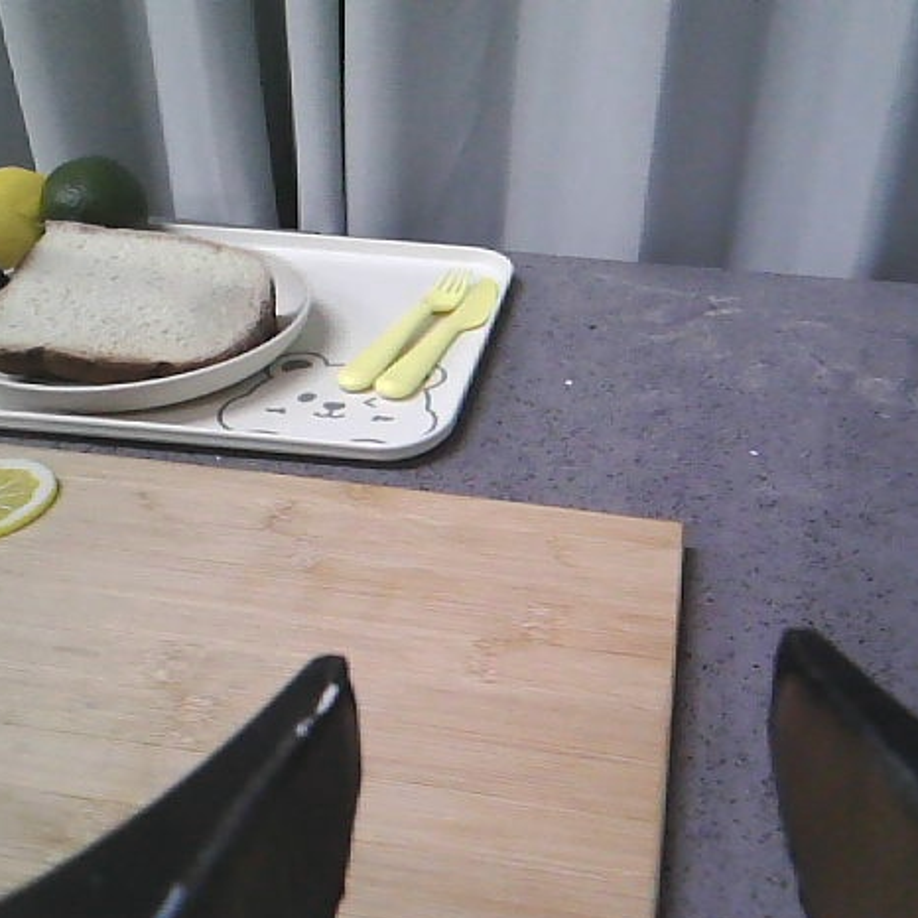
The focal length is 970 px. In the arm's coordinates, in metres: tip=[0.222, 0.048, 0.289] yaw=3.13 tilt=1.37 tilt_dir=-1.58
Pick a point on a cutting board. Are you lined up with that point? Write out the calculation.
Cutting board: at (326, 609)
Where the gripper would land, going straight down: below the picture
Error right in the picture ≈ -0.093 m
Error up in the picture ≈ 0.200 m
Picture right, in the arm's axes = (cos(yaw), sin(yaw)) = (cos(3.13), sin(3.13)) = (-1.000, 0.012)
Picture up, in the arm's axes = (-sin(yaw), cos(yaw)) = (-0.012, -1.000)
Move = error right × picture right + error up × picture up = -0.093 × (-1.000, 0.012) + 0.200 × (-0.012, -1.000) = (0.091, -0.201) m
Target = tip + move = (0.222, 0.048) + (0.091, -0.201) = (0.313, -0.153) m
Length of the move = √(0.091² + (-0.201)²) = 0.221 m
Lined up (within 0.02 m)? 0.221 ≥ 0.02, so no
